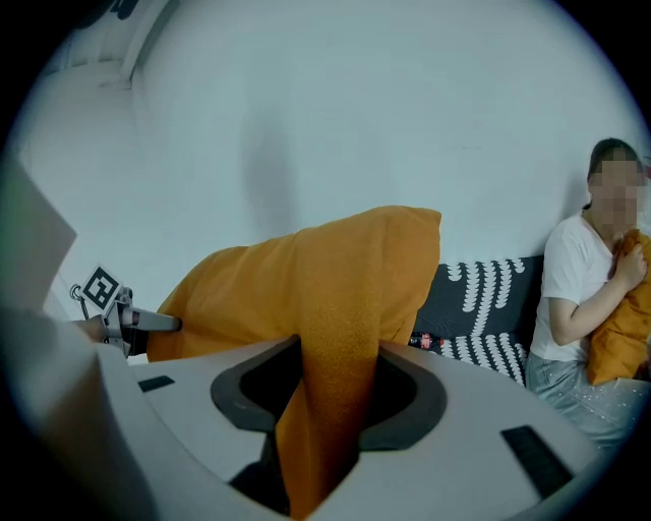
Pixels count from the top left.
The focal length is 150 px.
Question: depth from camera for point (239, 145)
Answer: 474mm

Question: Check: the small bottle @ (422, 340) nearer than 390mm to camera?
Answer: no

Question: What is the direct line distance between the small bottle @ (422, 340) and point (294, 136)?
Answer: 873mm

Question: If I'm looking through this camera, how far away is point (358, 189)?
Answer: 451mm

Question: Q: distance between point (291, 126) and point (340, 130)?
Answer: 166mm

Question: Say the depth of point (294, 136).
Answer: 415mm

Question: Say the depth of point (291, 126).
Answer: 398mm

